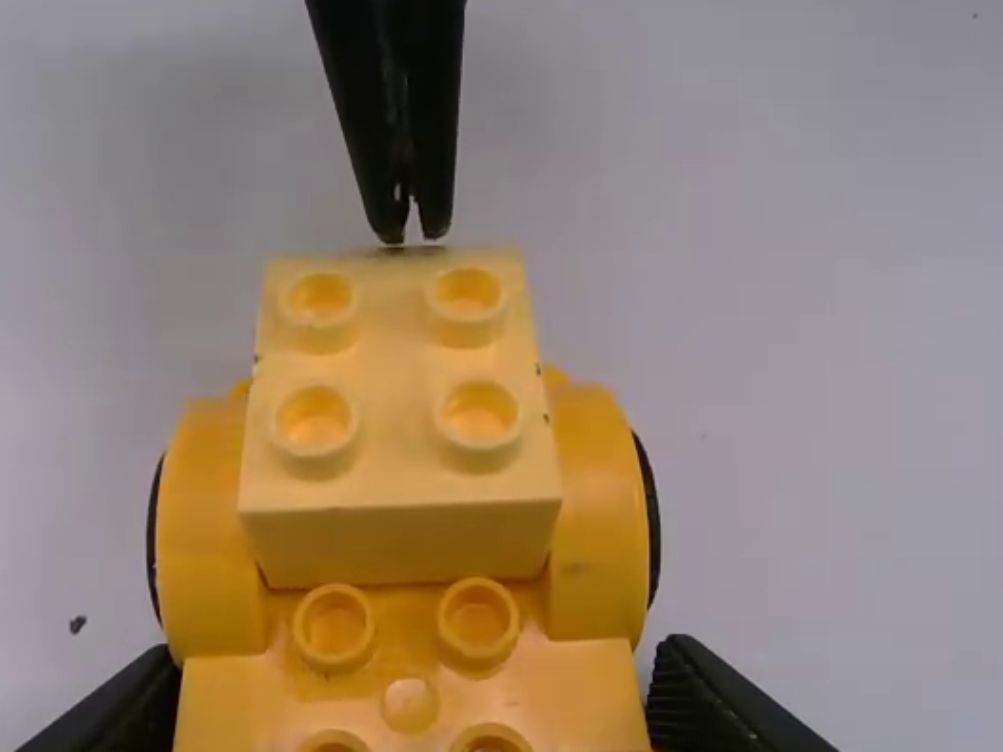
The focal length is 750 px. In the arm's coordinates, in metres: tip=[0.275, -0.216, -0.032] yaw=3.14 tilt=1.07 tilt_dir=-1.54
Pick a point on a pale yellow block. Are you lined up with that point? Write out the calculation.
Pale yellow block: at (400, 396)
Spot straight below the gripper: (423, 682)
Offset right in the picture ~ -0.001 m
Offset up in the picture ~ 0.022 m
Picture right, in the arm's axes = (cos(yaw), sin(yaw)) = (cos(3.14), sin(3.14)) = (-1.000, 0.002)
Picture up, in the arm's axes = (-sin(yaw), cos(yaw)) = (-0.002, -1.000)
Move = offset right * picture right + offset up * picture up = -0.001 * (-1.000, 0.002) + 0.022 * (-0.002, -1.000) = (0.001, -0.022) m
New position = tip + move = (0.275, -0.216) + (0.001, -0.022) = (0.276, -0.238) m
Length of the move = sqrt(0.001**2 + (-0.022)**2) = 0.022 m
Lined up (within 0.02 m)? 0.022 >= 0.02, so no
